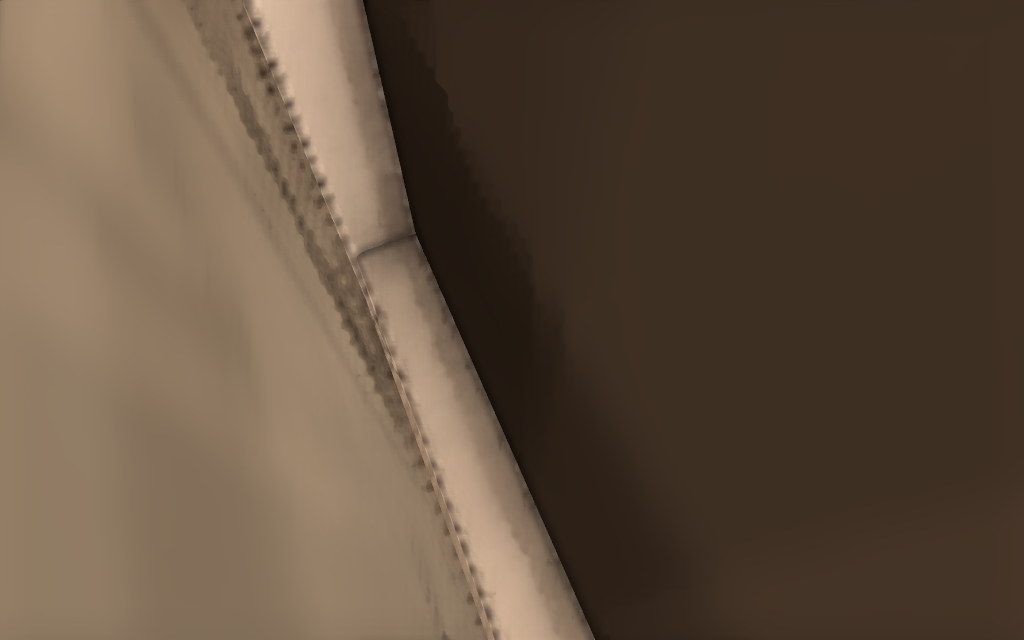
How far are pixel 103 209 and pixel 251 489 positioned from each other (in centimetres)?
8.9

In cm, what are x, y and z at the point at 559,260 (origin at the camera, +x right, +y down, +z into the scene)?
(1.2, -1.5, 13.7)

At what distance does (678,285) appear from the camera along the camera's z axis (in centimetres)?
8.8

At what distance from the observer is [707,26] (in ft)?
0.20

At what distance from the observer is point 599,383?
14.2 centimetres

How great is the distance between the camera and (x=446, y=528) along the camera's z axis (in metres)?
1.80

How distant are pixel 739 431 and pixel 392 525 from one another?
0.44 metres

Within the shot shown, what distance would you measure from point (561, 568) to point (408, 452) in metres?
0.93

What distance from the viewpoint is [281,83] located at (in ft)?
0.98

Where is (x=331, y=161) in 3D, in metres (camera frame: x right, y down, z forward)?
(-0.113, -0.099, 0.350)

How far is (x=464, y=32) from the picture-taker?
0.14m

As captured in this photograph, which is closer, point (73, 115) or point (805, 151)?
point (805, 151)

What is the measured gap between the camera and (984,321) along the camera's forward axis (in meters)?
0.04

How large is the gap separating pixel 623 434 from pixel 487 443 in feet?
0.75

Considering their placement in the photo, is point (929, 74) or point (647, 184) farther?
point (647, 184)

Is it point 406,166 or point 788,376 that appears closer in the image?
point 788,376

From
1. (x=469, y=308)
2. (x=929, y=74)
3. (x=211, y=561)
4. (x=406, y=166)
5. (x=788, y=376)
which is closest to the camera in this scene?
(x=929, y=74)

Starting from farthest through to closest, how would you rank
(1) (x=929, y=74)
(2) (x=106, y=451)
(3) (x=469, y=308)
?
(3) (x=469, y=308) → (2) (x=106, y=451) → (1) (x=929, y=74)

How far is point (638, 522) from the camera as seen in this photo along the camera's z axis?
0.500 feet

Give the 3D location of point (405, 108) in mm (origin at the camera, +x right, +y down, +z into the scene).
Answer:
(-52, -104, 274)

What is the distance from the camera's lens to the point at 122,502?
0.338ft

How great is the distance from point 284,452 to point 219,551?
93 mm

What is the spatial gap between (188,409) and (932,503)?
157 millimetres
